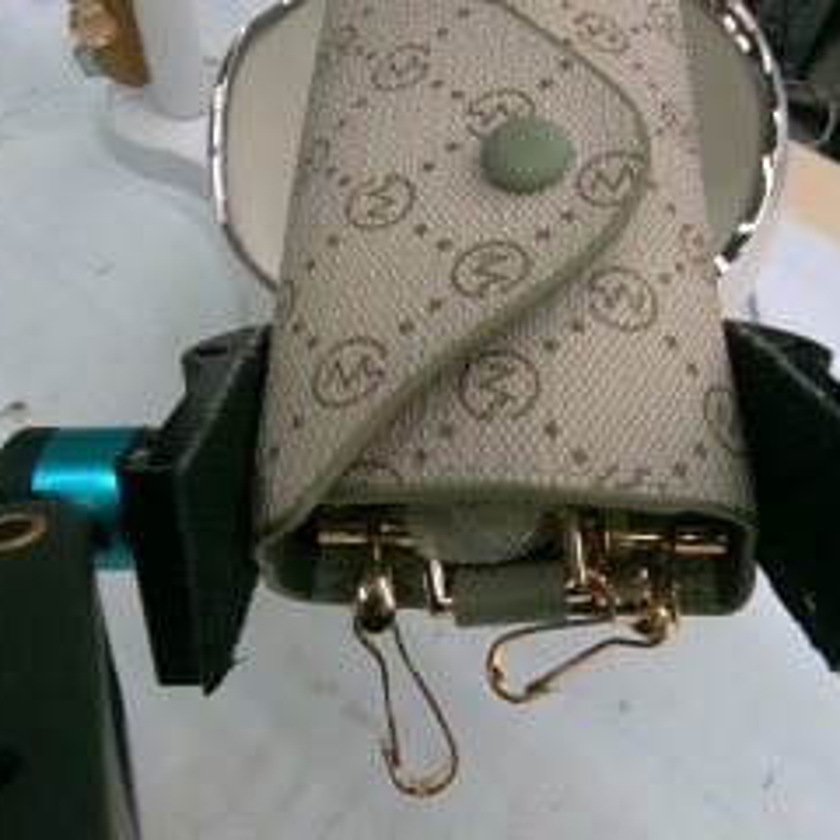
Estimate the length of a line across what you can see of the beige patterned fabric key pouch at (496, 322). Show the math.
True size ≈ 5.6 cm
Edge pixels: (274, 322), (719, 322)
Size in the image = 719 - 274 = 445 px
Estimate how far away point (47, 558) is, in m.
0.07
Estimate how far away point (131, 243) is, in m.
0.26
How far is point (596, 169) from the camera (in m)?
0.10
